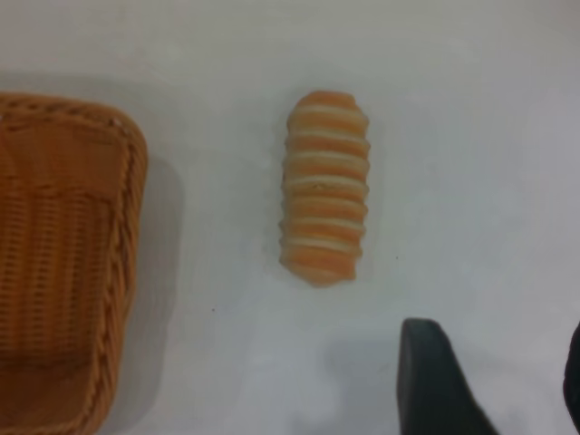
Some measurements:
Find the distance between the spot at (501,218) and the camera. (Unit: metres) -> 0.428 metres
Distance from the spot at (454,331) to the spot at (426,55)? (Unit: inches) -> 9.0 inches
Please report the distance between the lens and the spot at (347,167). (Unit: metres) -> 0.398 metres
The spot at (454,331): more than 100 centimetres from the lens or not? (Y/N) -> N
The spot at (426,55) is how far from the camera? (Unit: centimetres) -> 46.6 centimetres
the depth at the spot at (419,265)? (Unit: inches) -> 16.5 inches
